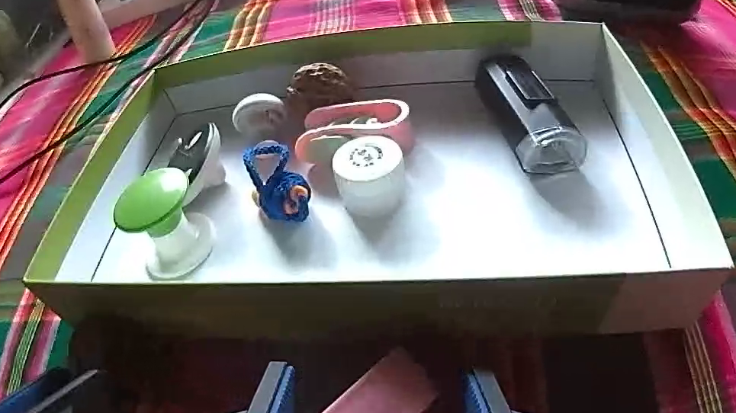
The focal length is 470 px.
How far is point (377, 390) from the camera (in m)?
0.12
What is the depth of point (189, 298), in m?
0.14
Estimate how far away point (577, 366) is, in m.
0.13
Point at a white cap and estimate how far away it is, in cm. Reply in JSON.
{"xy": [371, 174], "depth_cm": 16.8}
